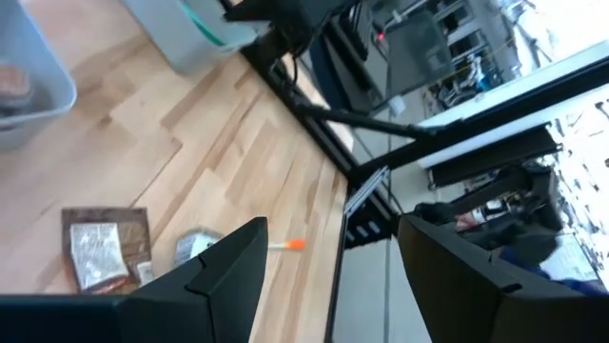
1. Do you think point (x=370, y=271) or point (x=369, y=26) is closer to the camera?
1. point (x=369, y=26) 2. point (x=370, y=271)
1
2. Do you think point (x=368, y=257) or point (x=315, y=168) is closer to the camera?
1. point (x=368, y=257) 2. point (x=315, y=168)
2
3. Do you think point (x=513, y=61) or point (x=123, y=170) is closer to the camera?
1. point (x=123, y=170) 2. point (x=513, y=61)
1
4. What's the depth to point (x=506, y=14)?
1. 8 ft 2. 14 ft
2
